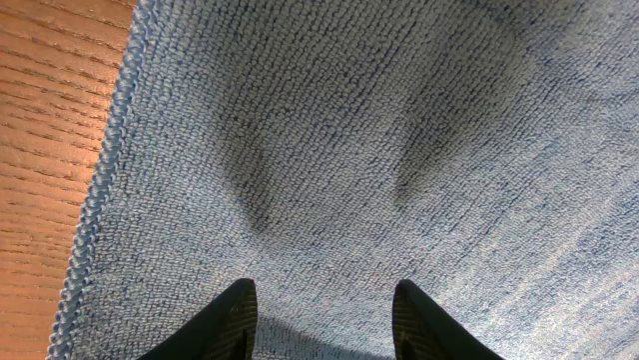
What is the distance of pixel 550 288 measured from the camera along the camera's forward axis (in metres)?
0.153

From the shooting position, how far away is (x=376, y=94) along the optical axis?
0.091m

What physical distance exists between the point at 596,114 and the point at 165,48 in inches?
5.19

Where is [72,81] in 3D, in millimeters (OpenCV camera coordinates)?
(-62, -25, 80)

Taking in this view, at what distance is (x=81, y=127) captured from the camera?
0.279 feet

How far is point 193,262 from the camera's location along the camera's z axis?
11.0 centimetres

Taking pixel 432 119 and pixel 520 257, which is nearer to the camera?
pixel 432 119

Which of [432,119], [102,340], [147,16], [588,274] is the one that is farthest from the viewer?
[588,274]

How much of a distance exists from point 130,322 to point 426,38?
0.136 meters

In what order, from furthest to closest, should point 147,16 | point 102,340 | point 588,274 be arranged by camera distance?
point 588,274 > point 102,340 > point 147,16

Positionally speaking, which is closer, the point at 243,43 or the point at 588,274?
the point at 243,43

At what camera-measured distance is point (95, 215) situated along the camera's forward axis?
3.75 inches

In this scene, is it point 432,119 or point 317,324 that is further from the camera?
point 317,324

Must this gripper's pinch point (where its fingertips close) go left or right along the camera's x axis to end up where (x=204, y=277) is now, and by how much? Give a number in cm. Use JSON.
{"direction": "left", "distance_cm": 4.0}

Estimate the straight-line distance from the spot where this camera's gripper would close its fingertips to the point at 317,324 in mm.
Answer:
48

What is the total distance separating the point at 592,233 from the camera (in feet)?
0.443

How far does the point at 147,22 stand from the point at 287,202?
6.0cm

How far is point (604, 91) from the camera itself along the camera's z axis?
10.2 cm

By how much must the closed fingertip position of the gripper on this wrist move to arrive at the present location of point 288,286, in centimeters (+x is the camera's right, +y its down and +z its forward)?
(-1.2, 0.6, 2.7)

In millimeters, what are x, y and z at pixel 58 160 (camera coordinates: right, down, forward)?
(-73, -6, 88)

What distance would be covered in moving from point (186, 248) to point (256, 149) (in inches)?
1.67

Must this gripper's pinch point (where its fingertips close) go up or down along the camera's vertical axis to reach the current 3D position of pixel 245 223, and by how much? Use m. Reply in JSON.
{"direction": "up", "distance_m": 0.020}

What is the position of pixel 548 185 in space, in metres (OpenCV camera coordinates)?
(0.083, 0.002, 0.118)

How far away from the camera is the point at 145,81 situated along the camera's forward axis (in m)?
0.081

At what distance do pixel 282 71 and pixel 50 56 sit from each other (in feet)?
0.179

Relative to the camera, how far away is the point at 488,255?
0.434 feet

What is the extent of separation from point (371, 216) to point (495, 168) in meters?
0.045
